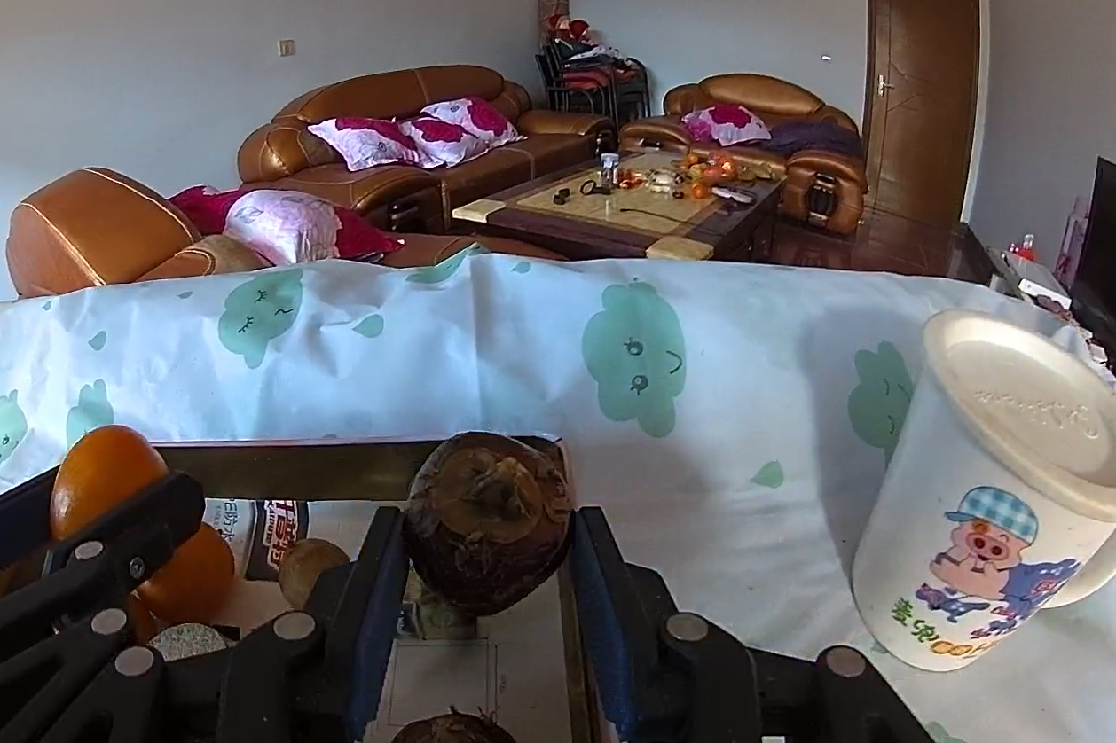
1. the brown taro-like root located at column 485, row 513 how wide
roughly 3.7 cm
